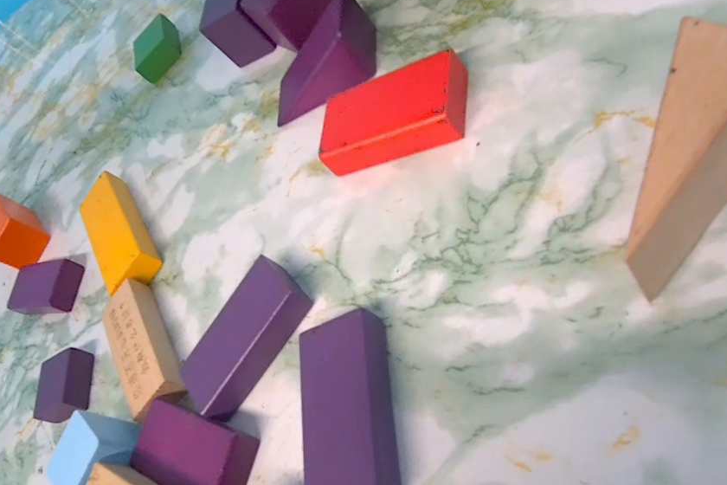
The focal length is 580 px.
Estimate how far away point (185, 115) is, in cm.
34.1
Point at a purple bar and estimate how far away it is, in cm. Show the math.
Pixel: (268, 302)
Edges: (197, 405), (289, 276)
Apparent span = sqrt((289 - 197)^2 + (405 - 276)^2) = 158 px
Physical span ≈ 6.1 cm
Distance = focal length * physical span / apparent span = 580 * 6.1 / 158 = 22.4 cm
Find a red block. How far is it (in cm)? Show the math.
Pixel: (402, 115)
Edges: (322, 137), (467, 90)
Apparent span = sqrt((467 - 322)^2 + (137 - 90)^2) = 152 px
Physical span ≈ 6.0 cm
Distance = focal length * physical span / apparent span = 580 * 6.0 / 152 = 22.9 cm
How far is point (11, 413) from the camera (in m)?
0.341
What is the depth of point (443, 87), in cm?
21.0
